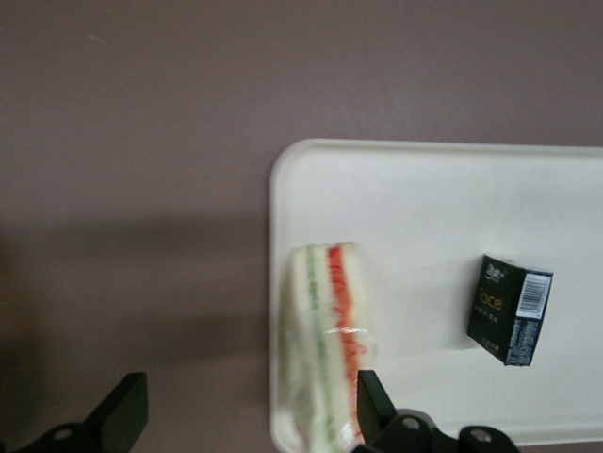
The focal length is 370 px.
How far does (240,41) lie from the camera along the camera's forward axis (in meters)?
0.274

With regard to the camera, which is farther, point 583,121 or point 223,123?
point 583,121

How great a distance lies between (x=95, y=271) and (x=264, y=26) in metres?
0.228

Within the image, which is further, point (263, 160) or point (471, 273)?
point (471, 273)

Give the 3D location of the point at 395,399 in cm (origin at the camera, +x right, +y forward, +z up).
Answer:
(8.0, 32.0, -14.8)

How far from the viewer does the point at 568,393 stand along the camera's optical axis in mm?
340

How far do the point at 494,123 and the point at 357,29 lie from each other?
0.445 ft

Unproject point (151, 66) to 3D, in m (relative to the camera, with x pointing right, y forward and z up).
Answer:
(-0.114, 0.270, 0.122)

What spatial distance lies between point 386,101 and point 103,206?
0.236 meters

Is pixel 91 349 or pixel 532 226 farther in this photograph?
pixel 532 226

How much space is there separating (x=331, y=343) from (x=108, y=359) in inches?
7.20

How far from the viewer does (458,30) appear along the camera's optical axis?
0.953ft

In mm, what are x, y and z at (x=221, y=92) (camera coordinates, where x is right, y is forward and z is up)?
(-63, 277, 105)

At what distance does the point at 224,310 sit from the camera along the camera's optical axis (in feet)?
0.977

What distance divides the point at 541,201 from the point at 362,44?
20.2 centimetres

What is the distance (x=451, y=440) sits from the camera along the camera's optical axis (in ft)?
0.341

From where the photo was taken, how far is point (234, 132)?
0.282 metres

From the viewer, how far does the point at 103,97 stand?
10.59 inches

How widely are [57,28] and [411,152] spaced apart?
0.278 metres

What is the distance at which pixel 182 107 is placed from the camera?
27.6cm

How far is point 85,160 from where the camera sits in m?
0.273
